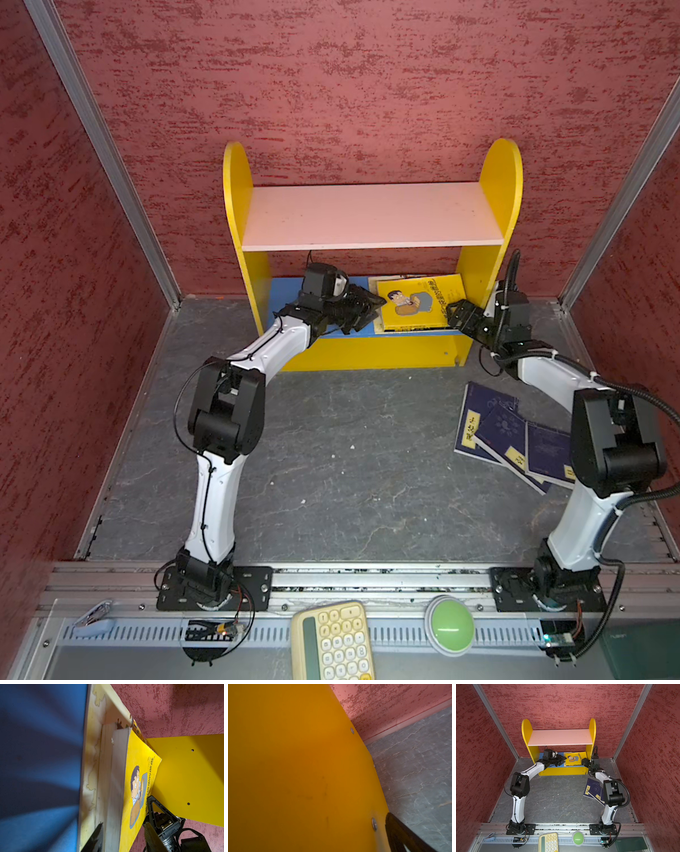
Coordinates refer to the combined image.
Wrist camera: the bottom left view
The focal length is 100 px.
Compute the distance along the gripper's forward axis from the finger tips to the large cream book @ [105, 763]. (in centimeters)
4.1
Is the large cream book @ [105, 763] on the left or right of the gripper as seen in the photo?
left
